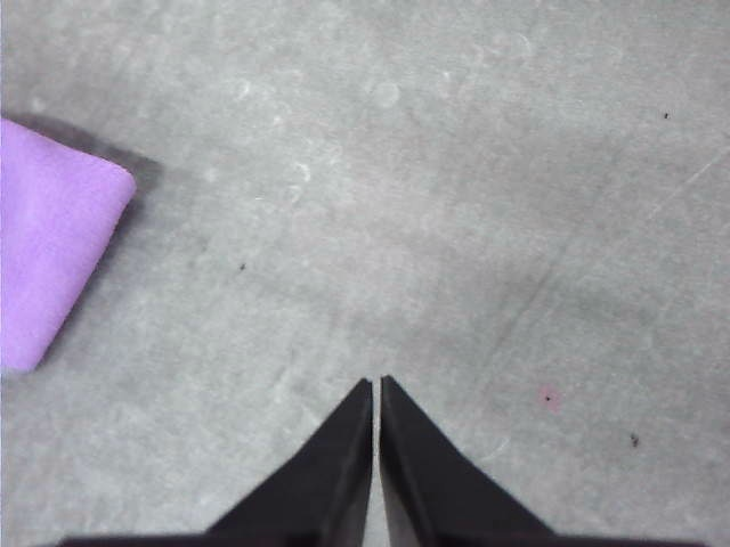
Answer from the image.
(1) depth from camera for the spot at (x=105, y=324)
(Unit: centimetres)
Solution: 26.5
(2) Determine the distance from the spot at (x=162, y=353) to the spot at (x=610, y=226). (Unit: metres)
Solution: 0.223
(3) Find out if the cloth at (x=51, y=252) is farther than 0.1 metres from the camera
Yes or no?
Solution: Yes.
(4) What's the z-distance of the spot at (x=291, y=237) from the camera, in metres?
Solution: 0.260
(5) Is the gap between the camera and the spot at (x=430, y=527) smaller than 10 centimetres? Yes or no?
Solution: Yes.
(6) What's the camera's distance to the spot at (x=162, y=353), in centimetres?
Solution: 25.6
